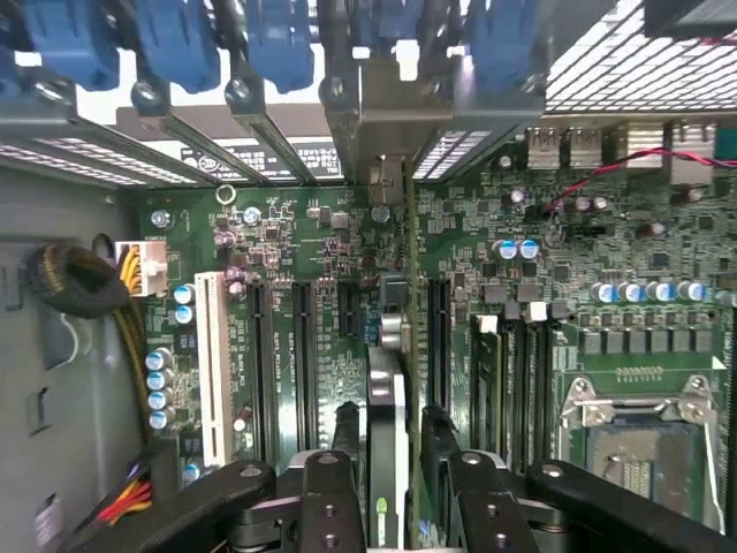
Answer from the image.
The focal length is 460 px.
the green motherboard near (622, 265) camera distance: 208 millimetres
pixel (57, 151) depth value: 126 millimetres
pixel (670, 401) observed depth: 208 millimetres
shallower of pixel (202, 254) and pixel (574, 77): Pixel (574, 77)
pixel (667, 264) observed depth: 208 millimetres
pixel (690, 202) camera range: 198 millimetres
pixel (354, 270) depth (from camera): 207 millimetres
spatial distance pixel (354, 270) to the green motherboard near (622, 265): 124 millimetres
